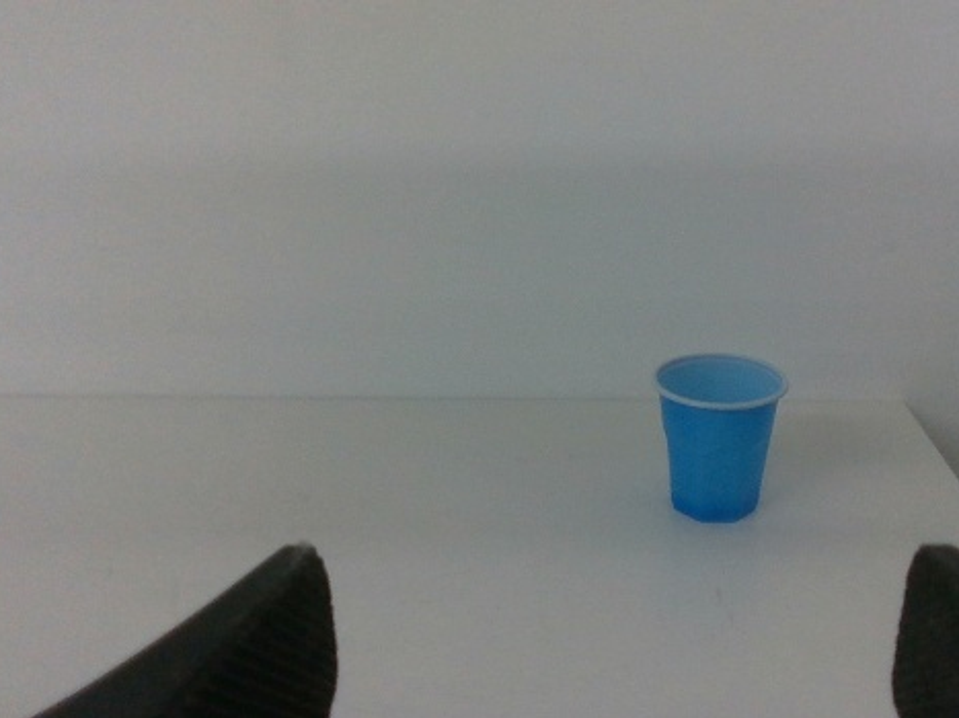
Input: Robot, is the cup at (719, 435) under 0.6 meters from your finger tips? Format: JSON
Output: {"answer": true}
